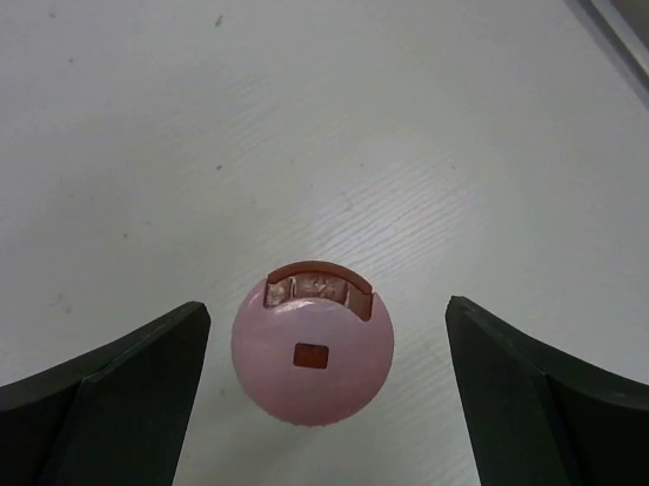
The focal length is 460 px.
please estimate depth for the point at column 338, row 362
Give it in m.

roughly 0.130 m

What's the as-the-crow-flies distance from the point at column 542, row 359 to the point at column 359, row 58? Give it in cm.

roughly 22.3 cm

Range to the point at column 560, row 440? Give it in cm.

roughly 7.2 cm

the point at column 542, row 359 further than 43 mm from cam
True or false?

true

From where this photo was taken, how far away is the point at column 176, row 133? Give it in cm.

roughly 25.9 cm

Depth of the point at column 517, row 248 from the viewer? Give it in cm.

roughly 24.6 cm

